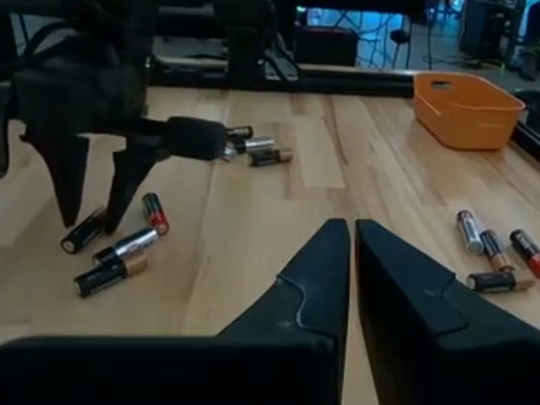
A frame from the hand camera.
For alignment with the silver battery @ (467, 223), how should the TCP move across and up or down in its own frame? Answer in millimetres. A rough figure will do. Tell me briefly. Shift 132mm right and 137mm down.
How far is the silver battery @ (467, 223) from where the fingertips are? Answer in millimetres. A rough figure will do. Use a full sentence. The distance separating the silver battery @ (467, 223) from the fingertips is 324mm.
